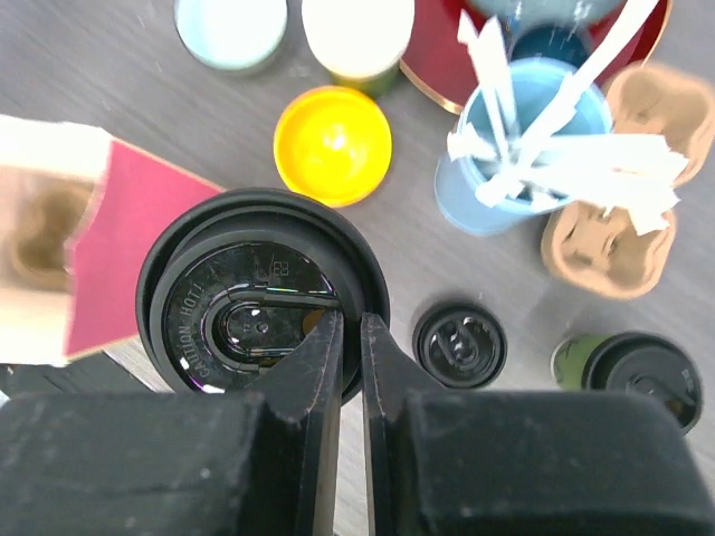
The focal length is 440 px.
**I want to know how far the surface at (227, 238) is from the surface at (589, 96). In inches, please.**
My estimate is 11.4 in.

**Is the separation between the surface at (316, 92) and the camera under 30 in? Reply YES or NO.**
YES

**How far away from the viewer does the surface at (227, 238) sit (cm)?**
About 13.5 cm.

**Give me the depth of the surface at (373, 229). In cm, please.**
Looks like 46.7 cm.

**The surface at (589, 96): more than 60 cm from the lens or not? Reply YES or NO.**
NO

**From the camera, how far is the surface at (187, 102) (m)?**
Somewhere near 0.481 m.

